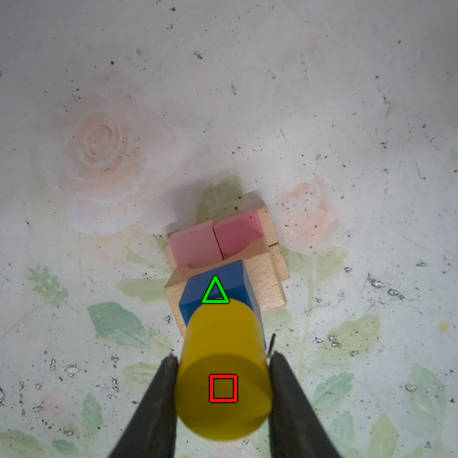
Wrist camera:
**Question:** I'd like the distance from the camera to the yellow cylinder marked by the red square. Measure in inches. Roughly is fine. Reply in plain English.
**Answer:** The estimated depth of the yellow cylinder marked by the red square from the camera is 3 inches.

